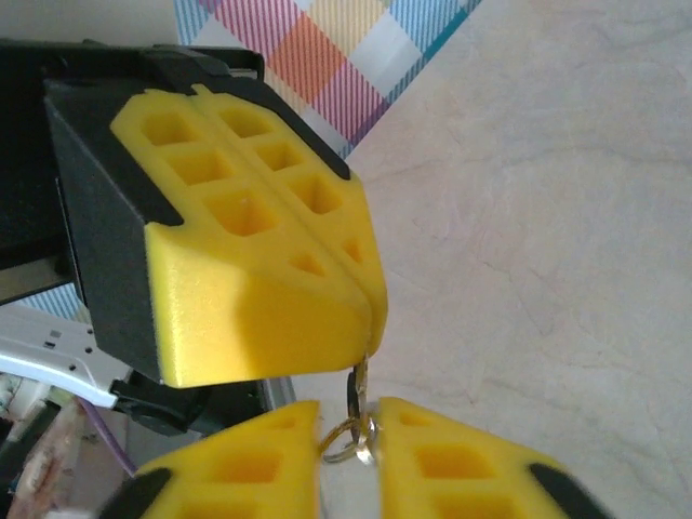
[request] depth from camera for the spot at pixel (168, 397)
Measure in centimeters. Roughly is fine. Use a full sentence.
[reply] The spot at pixel (168, 397) has a depth from the camera of 39 cm.
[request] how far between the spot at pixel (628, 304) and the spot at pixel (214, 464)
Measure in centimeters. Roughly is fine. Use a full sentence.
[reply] The segment joining the spot at pixel (628, 304) and the spot at pixel (214, 464) has a length of 27 cm.
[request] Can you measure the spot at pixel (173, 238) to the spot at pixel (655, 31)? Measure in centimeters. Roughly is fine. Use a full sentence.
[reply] The direct distance between the spot at pixel (173, 238) and the spot at pixel (655, 31) works out to 44 cm.
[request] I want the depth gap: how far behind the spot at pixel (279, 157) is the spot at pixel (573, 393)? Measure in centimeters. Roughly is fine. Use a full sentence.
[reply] Relative to the spot at pixel (279, 157), the spot at pixel (573, 393) is further back by 16 cm.
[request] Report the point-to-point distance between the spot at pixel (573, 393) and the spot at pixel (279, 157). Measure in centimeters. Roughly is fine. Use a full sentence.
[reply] The spot at pixel (573, 393) and the spot at pixel (279, 157) are 24 cm apart.
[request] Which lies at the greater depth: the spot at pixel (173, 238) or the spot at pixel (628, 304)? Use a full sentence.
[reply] Between the spot at pixel (173, 238) and the spot at pixel (628, 304), the greater distance from the camera belongs to the spot at pixel (628, 304).
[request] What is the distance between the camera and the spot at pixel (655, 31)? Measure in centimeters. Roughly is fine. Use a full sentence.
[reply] The camera is separated from the spot at pixel (655, 31) by 34 cm.
